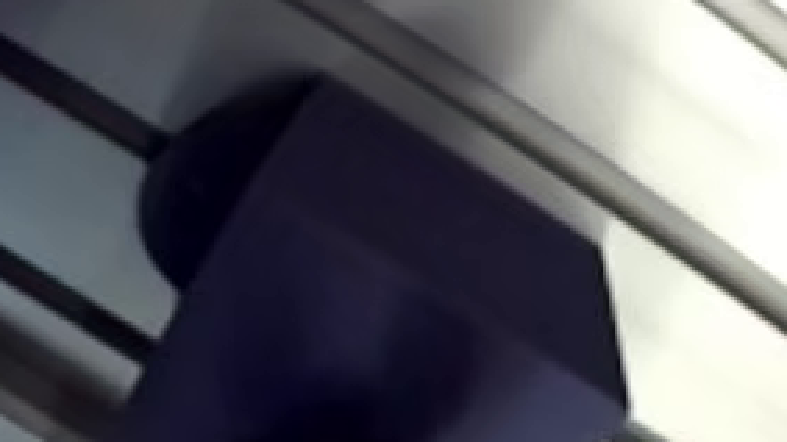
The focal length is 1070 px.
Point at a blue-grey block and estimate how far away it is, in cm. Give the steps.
Position in the image: (393, 326)
Edges: (184, 293), (620, 380)
Apparent size = sqrt((620 - 184)^2 + (380 - 293)^2) = 445 px
Physical size: about 7.6 cm
Depth = focal length * physical size / apparent size = 1070 * 7.6 / 445 = 18.3 cm
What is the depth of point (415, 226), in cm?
18.7
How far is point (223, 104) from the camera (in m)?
0.226
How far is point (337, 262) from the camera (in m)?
0.169
